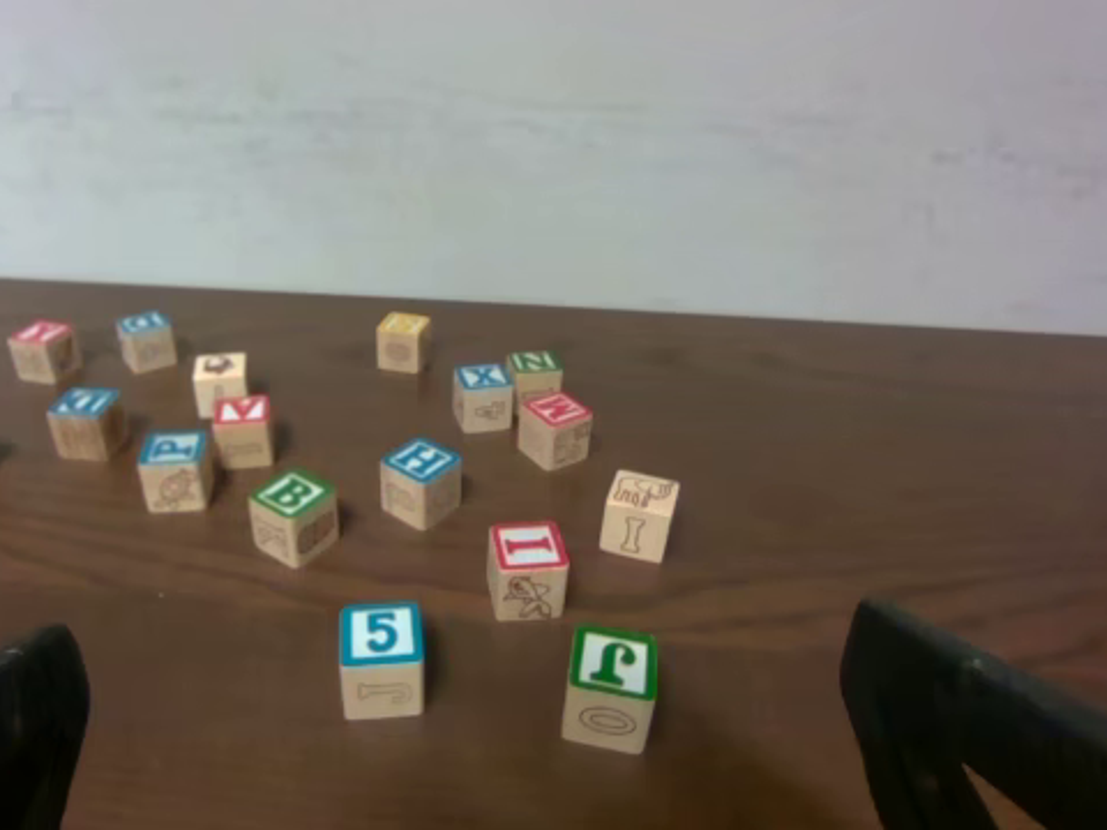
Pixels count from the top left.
the block @ x=379, y=649 span across	29 mm.
the blue-faced cube @ x=174, y=469 real width	33 mm.
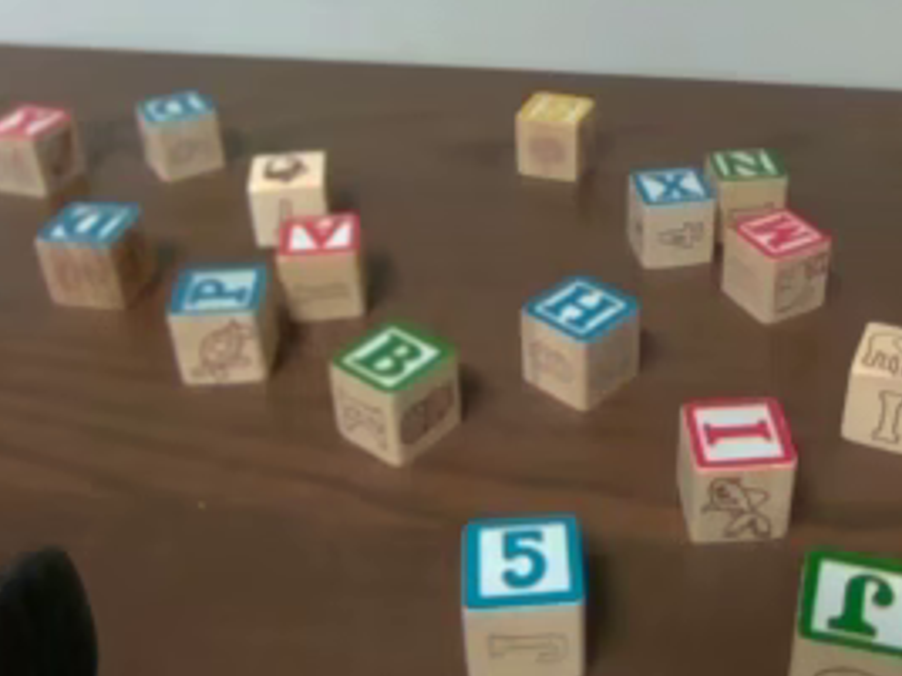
the cube @ x=580, y=314 span across	39 mm.
